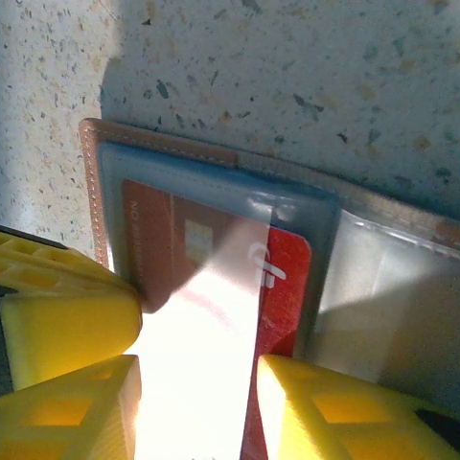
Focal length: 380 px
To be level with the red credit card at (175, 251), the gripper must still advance 1.8 cm.
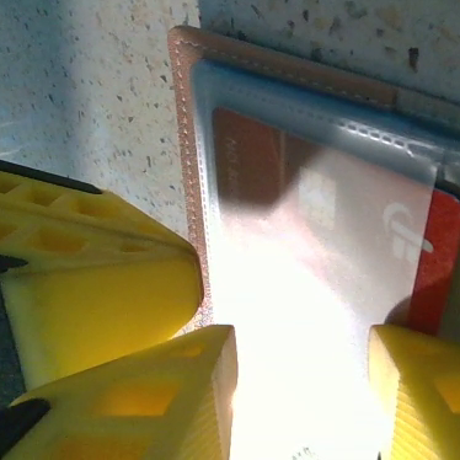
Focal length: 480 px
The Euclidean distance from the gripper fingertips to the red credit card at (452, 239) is 3.8 cm.
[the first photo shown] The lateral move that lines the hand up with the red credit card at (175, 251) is 0.6 cm to the left.
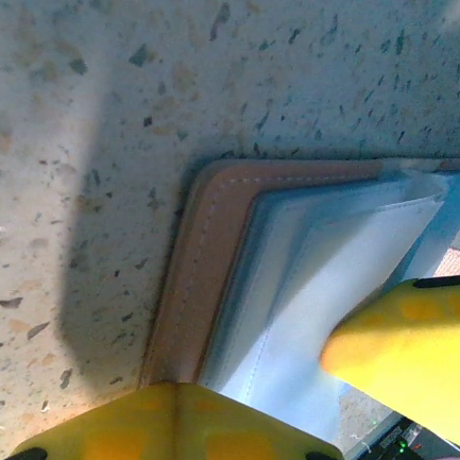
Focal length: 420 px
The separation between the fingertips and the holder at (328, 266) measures 4.9 cm.
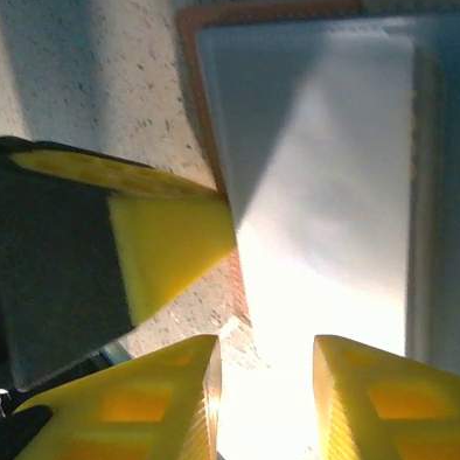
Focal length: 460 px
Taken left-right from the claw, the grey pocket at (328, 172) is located 1.2 cm to the right.
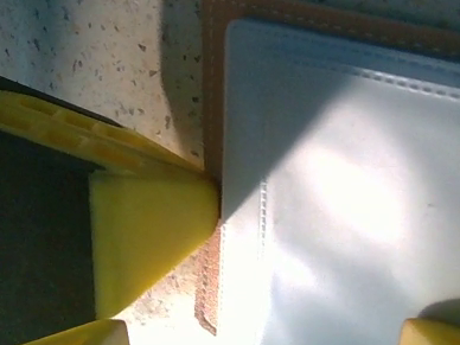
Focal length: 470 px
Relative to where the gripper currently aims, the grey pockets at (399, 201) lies 2.4 cm to the right and 3.1 cm up.
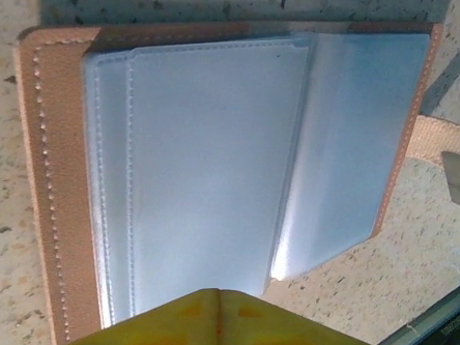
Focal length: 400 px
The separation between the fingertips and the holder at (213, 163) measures 4.0 cm.
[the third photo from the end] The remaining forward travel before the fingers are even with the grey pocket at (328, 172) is 1.2 cm.
